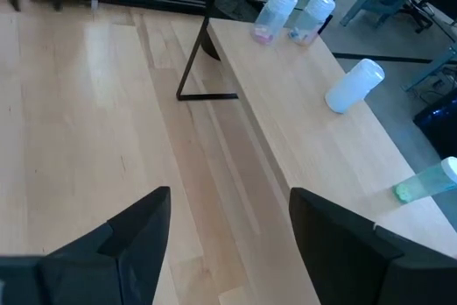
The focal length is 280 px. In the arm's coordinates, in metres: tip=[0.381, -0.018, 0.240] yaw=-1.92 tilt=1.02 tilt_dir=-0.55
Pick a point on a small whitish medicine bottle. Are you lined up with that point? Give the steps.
Small whitish medicine bottle: pixel (446, 175)
Where the gripper would land if lowered vertically: (141, 301)
Offset right in the picture ~ 0.249 m
Offset up in the picture ~ 0.092 m
Picture right, in the arm's axes = (cos(yaw), sin(yaw)) = (cos(-1.92), sin(-1.92)) = (-0.342, -0.940)
Picture up, in the arm's axes = (-sin(yaw), cos(yaw)) = (0.940, -0.342)
Move = offset right * picture right + offset up * picture up = 0.249 * (-0.342, -0.940) + 0.092 * (0.940, -0.342) = (0.001, -0.266) m
Goal = tip + move = (0.381, -0.018) + (0.001, -0.266) = (0.382, -0.284) m
Distance to move = sqrt(0.001**2 + (-0.266)**2) = 0.266 m
Lined up (within 0.02 m)? 0.266 >= 0.02, so no
